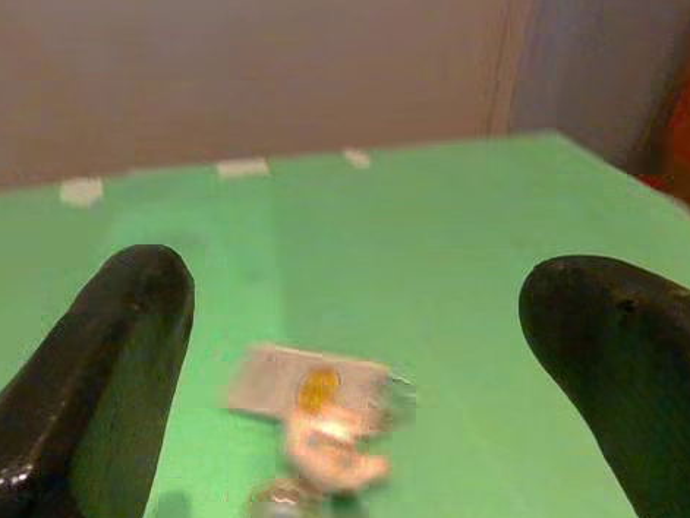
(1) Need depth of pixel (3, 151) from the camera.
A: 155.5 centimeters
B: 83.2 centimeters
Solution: B
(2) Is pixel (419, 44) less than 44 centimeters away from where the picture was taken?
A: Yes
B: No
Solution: B
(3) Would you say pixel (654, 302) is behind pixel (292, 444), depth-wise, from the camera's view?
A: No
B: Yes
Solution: A
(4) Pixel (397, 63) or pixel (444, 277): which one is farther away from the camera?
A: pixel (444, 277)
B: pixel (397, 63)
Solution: B
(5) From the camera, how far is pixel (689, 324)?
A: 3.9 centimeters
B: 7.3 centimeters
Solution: B
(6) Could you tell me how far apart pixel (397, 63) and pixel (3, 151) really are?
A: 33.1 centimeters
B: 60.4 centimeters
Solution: B
